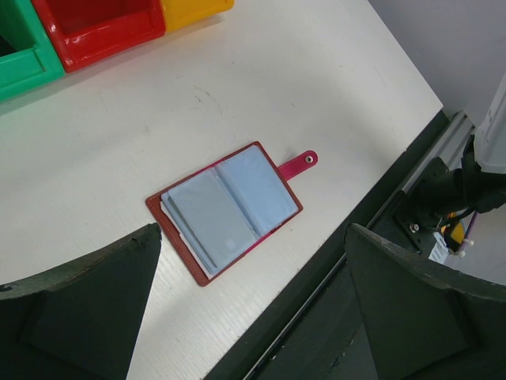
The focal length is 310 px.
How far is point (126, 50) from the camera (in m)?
0.342
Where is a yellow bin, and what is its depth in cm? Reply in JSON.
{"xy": [182, 13], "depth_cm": 34.4}
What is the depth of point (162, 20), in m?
0.327
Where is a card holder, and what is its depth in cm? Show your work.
Pixel: (220, 211)
Edges: (218, 161), (268, 235)
Apparent size = √((268 - 218)² + (235 - 161)²) = 89 px
True size ≈ 9.9 cm
Depth = focal length × true size / apparent size = 310 × 9.9 / 89 = 34.5 cm
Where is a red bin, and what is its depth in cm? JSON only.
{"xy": [88, 31], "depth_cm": 28.1}
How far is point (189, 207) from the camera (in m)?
0.313
